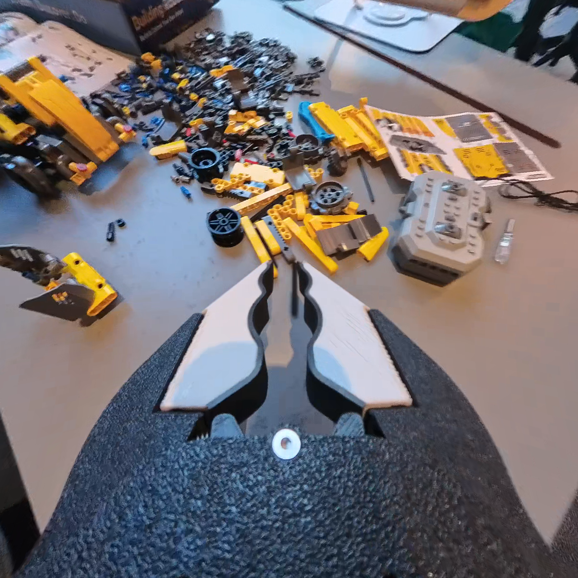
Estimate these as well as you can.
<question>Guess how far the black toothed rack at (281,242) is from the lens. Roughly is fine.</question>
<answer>22 cm.</answer>
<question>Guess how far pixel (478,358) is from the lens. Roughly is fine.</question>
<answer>19 cm.</answer>
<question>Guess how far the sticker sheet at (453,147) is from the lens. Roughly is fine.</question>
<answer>29 cm.</answer>
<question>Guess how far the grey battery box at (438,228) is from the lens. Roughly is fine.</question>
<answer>19 cm.</answer>
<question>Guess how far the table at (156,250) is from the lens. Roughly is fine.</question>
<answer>22 cm.</answer>
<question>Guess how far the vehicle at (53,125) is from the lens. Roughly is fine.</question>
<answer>21 cm.</answer>
